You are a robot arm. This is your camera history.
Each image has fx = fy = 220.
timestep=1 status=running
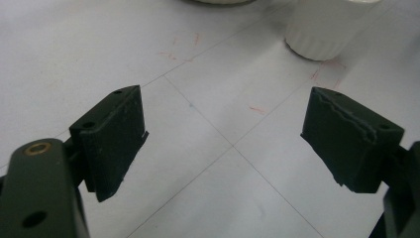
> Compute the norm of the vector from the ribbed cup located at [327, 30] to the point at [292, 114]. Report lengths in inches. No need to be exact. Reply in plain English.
~3in
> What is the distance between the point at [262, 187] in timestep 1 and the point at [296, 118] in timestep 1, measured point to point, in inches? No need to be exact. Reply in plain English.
It's about 3in.
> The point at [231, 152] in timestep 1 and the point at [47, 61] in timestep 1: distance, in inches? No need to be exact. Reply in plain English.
About 7in.
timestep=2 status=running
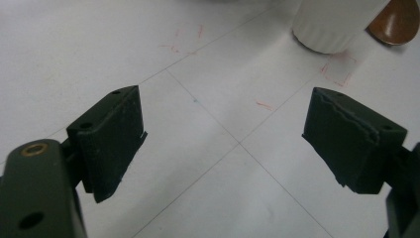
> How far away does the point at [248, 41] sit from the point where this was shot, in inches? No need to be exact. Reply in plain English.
9in or so.
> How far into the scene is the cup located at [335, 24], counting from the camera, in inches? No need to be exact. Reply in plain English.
7in or so.
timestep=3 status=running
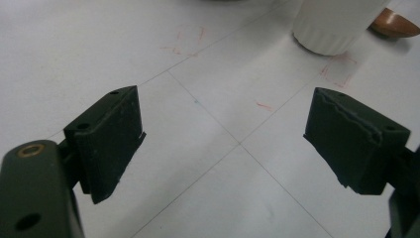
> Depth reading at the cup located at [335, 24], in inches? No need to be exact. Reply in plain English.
It's about 7in away.
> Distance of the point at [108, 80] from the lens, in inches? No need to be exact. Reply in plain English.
I'd estimate 7in.
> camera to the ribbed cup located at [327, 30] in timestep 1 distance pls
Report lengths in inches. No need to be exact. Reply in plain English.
Somewhere near 8in.
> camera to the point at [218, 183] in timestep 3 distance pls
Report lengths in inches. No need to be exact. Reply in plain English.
6in from the camera.
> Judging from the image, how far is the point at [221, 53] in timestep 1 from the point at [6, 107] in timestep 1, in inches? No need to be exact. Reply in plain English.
Around 7in, point to point.
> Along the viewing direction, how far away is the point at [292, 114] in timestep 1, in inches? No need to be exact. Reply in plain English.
Around 7in.
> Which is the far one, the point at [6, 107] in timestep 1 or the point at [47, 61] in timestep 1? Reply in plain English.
The point at [47, 61] in timestep 1 is farther.
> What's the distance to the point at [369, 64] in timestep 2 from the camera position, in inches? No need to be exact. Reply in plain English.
Around 8in.
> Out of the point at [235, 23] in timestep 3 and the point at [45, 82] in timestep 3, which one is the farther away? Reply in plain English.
Looks like the point at [235, 23] in timestep 3.
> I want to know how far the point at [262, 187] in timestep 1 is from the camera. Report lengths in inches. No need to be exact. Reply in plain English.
The camera is 6in from the point at [262, 187] in timestep 1.
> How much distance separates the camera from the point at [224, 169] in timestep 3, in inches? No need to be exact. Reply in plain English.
It's roughly 6in from the lens.
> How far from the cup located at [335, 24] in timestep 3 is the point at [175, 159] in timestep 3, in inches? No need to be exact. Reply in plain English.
They're about 7in apart.
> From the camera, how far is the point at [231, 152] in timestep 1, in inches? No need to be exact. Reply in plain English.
Depth: 7in.
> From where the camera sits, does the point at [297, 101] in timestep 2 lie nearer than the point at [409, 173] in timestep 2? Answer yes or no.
No.
